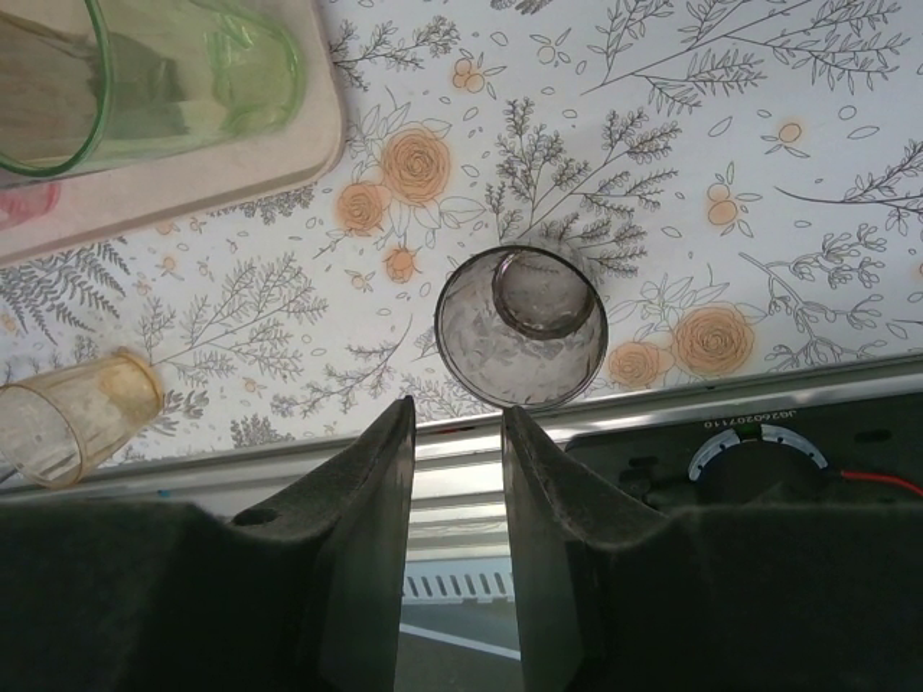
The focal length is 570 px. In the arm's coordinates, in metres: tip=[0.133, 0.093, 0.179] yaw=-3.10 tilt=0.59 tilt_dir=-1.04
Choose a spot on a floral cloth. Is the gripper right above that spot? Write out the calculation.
Floral cloth: at (718, 150)
Going straight down, the gripper lands at: (557, 273)
Error right in the image ~ 0.071 m
Error up in the image ~ 0.063 m
Image right, in the arm's axes = (cos(yaw), sin(yaw)) = (cos(-3.10), sin(-3.10)) = (-0.999, -0.042)
Image up, in the arm's axes = (-sin(yaw), cos(yaw)) = (0.042, -0.999)
Move = error right * image right + error up * image up = 0.071 * (-0.999, -0.042) + 0.063 * (0.042, -0.999) = (-0.068, -0.066) m
New position = tip + move = (0.133, 0.093) + (-0.068, -0.066) = (0.065, 0.027) m
Length of the move = sqrt((-0.068)**2 + (-0.066)**2) = 0.095 m
Lined up (within 0.02 m)? 0.095 >= 0.02, so no
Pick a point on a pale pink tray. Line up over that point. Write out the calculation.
Pale pink tray: at (49, 216)
Going straight down, the gripper lands at: (557, 273)
Error right in the image ~ -0.345 m
Error up in the image ~ 0.015 m
Image right, in the arm's axes = (cos(yaw), sin(yaw)) = (cos(-3.10), sin(-3.10)) = (-0.999, -0.042)
Image up, in the arm's axes = (-sin(yaw), cos(yaw)) = (0.042, -0.999)
Move = error right * image right + error up * image up = -0.345 * (-0.999, -0.042) + 0.015 * (0.042, -0.999) = (0.345, 0.000) m
New position = tip + move = (0.133, 0.093) + (0.345, 0.000) = (0.478, 0.093) m
Length of the move = sqrt(0.345**2 + 0.000**2) = 0.345 m
Lined up already (within 0.02 m)? 0.345 >= 0.02, so no
